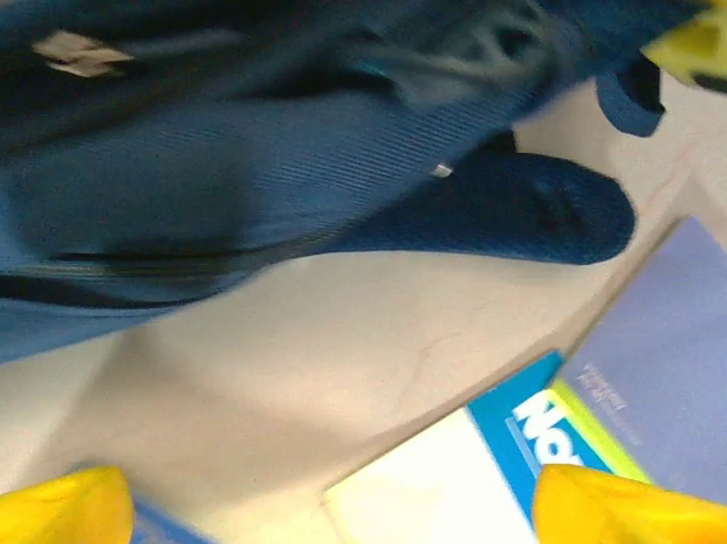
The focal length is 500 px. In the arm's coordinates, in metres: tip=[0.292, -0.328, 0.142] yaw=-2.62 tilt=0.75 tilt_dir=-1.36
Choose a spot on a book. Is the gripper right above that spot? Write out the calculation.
Book: pixel (642, 387)
Where the gripper would land: (252, 464)
Offset right in the image ≈ 0.199 m
Offset up in the image ≈ 0.033 m
Image right, in the arm's axes = (cos(yaw), sin(yaw)) = (cos(-2.62), sin(-2.62)) = (-0.867, -0.498)
Image up, in the arm's axes = (-sin(yaw), cos(yaw)) = (0.498, -0.867)
Move = offset right × image right + offset up × image up = 0.199 × (-0.867, -0.498) + 0.033 × (0.498, -0.867) = (-0.156, -0.128) m
Goal = tip + move = (0.292, -0.328) + (-0.156, -0.128) = (0.136, -0.456) m
Distance to move = √((-0.156)² + (-0.128)²) = 0.202 m
Lined up (within 0.02 m)? 0.202 ≥ 0.02, so no
